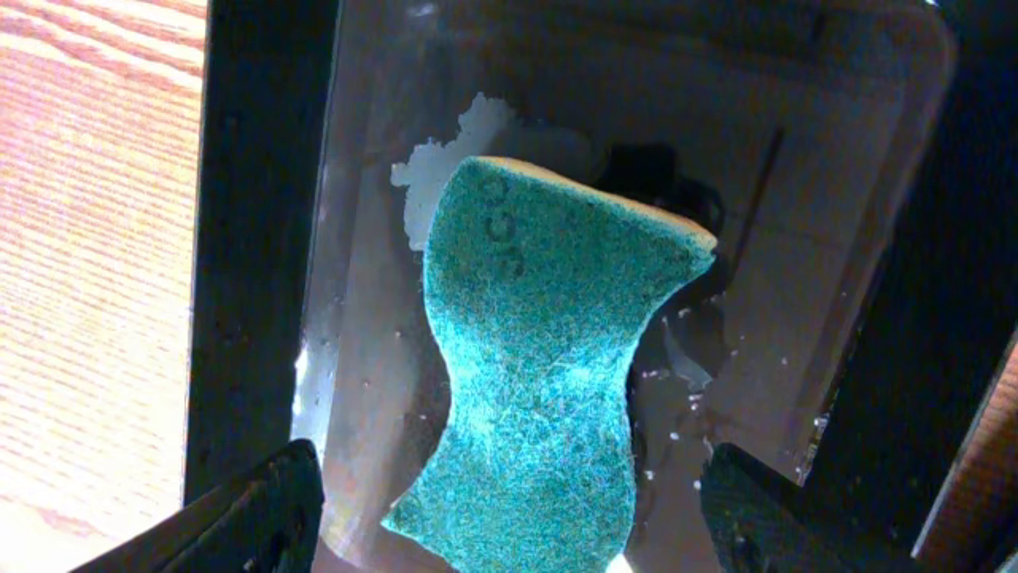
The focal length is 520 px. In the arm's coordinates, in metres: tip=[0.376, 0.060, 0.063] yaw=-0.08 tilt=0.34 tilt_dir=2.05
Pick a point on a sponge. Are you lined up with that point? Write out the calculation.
Sponge: pixel (541, 366)
Going straight down, the gripper lands at: (537, 392)
Offset right in the picture ~ 0.000 m
Offset up in the picture ~ 0.007 m
Picture right, in the arm's axes = (cos(yaw), sin(yaw)) = (cos(-0.08), sin(-0.08)) = (0.997, -0.080)
Picture up, in the arm's axes = (-sin(yaw), cos(yaw)) = (0.080, 0.997)
Move = offset right * picture right + offset up * picture up = 0.000 * (0.997, -0.080) + 0.007 * (0.080, 0.997) = (0.001, 0.007) m
Target = tip + move = (0.376, 0.060) + (0.001, 0.007) = (0.377, 0.067) m
Length of the move = sqrt(0.001**2 + 0.007**2) = 0.007 m
Lined up (within 0.02 m)? 0.007 < 0.02, so yes
